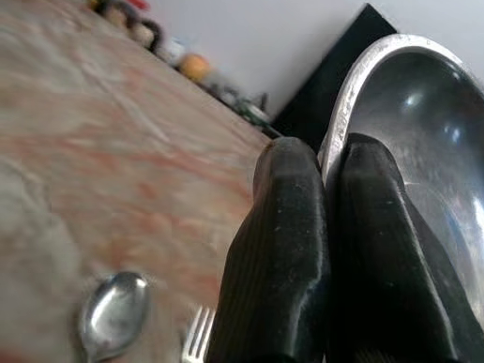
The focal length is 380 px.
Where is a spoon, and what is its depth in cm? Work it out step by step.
Location: (115, 310)
Edge pixels: (90, 297), (135, 337)
Size in the image = sqrt((135 - 90)^2 + (337 - 297)^2) = 60 px
Real size: about 4.1 cm
Depth = focal length * real size / size in the image = 380 * 4.1 / 60 = 26.0 cm
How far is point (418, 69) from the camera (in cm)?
16.2
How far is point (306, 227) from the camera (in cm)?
6.1
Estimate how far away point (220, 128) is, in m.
0.822
